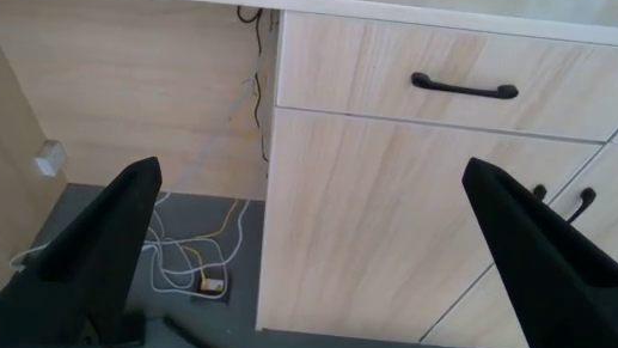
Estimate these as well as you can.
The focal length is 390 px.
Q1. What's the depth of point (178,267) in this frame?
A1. Around 1140 millimetres

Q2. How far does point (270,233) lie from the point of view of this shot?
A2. Around 694 millimetres

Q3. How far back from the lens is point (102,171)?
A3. Around 1243 millimetres

